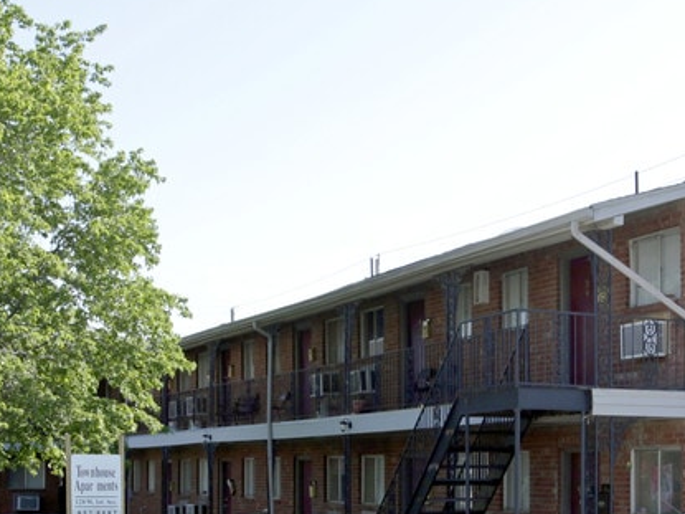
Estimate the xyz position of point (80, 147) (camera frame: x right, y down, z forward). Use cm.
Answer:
(-408, -167, 2375)

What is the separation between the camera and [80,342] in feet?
73.8

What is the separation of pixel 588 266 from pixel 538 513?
11.9ft

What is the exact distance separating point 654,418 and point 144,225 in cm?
885

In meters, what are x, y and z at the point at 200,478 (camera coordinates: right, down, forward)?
(-3.48, 5.42, 36.50)

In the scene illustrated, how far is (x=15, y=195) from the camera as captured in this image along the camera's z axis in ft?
71.7

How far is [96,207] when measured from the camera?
23357mm

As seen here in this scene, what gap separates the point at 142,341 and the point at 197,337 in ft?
39.7

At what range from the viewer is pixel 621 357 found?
64.4ft

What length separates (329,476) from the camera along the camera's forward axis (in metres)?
28.6

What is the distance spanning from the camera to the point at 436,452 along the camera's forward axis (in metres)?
19.8

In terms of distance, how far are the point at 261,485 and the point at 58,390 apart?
10.7m

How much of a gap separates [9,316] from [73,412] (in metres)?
1.67

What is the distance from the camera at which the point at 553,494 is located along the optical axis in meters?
21.1

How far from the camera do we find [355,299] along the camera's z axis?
2666cm

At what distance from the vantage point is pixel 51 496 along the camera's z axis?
47896mm

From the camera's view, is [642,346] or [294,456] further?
[294,456]

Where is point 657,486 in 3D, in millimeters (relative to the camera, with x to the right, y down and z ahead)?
(4152, 3014, 19355)

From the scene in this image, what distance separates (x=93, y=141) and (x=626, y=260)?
878 centimetres
